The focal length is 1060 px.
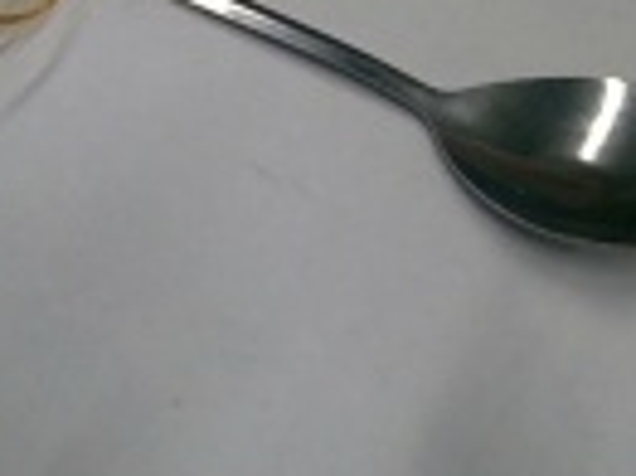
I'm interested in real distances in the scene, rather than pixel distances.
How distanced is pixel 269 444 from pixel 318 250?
3.3 centimetres

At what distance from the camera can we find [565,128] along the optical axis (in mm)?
172

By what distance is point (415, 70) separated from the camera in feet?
0.619

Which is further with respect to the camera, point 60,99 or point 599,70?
point 599,70

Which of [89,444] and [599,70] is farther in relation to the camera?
[599,70]

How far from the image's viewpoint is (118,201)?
159 mm

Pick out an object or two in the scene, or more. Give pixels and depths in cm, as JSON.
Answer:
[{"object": "steel spoon", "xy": [604, 157], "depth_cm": 16.9}]

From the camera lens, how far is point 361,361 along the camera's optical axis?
15.2cm

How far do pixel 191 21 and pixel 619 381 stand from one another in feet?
0.300

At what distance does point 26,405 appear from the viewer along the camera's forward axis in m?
0.137

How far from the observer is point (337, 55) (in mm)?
183

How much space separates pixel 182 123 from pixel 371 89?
0.114 feet

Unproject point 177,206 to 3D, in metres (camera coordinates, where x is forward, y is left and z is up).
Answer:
(0.161, 0.022, 0.005)

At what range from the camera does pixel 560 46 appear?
0.657 feet

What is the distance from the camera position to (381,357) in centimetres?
15.3

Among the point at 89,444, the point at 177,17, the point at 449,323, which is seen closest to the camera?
the point at 89,444

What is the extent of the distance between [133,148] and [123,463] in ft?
0.174

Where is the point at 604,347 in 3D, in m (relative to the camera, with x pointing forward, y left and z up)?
(0.162, -0.042, -0.016)
